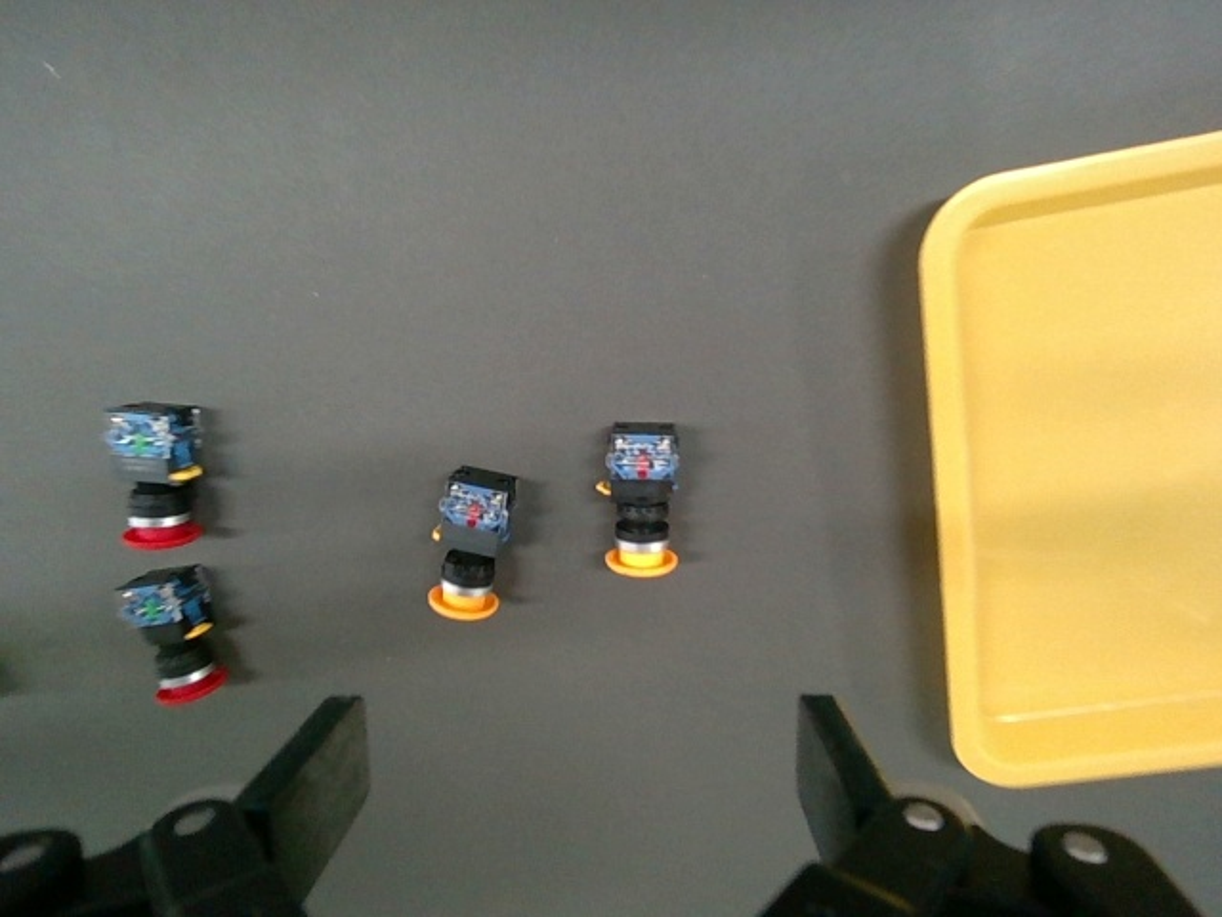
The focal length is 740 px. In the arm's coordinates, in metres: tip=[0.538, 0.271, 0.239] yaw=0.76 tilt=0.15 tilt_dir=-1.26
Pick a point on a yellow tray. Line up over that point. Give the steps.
Yellow tray: pixel (1072, 276)
Spot straight below the gripper: (619, 468)
Error right in the image ≈ 0.222 m
Error up in the image ≈ 0.094 m
Image right, in the arm's axes = (cos(yaw), sin(yaw)) = (cos(0.76), sin(0.76)) = (0.725, 0.689)
Image up, in the arm's axes = (-sin(yaw), cos(yaw)) = (-0.689, 0.725)
Move = error right × image right + error up × image up = 0.222 × (0.725, 0.689) + 0.094 × (-0.689, 0.725) = (0.096, 0.221) m
Goal = tip + move = (0.538, 0.271) + (0.096, 0.221) = (0.634, 0.492) m
Length of the move = √(0.096² + 0.221²) = 0.241 m
Lined up before moving (within 0.02 m)? 0.241 ≥ 0.02, so no
